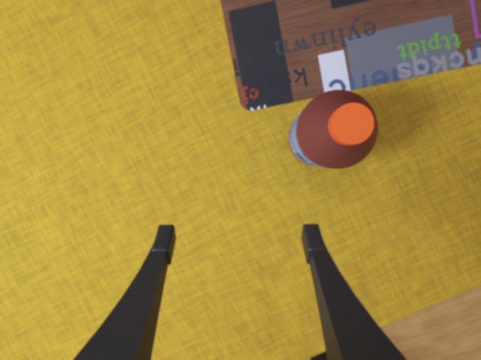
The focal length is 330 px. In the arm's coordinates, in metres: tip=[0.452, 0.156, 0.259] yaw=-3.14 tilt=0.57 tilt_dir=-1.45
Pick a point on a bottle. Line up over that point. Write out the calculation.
Bottle: at (339, 127)
Where the gripper would land: (253, 187)
Error right in the picture ≈ 0.067 m
Error up in the picture ≈ 0.057 m
Picture right, in the arm's axes = (cos(yaw), sin(yaw)) = (cos(-3.14), sin(-3.14)) = (-1.000, -0.002)
Picture up, in the arm's axes = (-sin(yaw), cos(yaw)) = (0.002, -1.000)
Move = error right × picture right + error up × picture up = 0.067 × (-1.000, -0.002) + 0.057 × (0.002, -1.000) = (-0.067, -0.057) m
Target = tip + move = (0.452, 0.156) + (-0.067, -0.057) = (0.385, 0.099) m
Distance to move = √((-0.067)² + (-0.057)²) = 0.088 m
Already lined up (within 0.02 m)? 0.088 ≥ 0.02, so no
